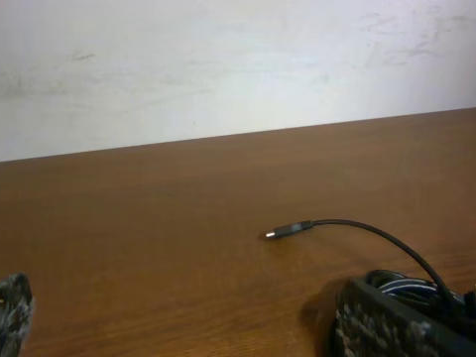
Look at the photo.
Is the coil at (415, 286) on the left or right of the gripper as seen in the photo? right
How far in front of the tool tip does the coil at (415, 286) sit along the approach axis, ignoring sideways offset? No need to be exact. 5 in
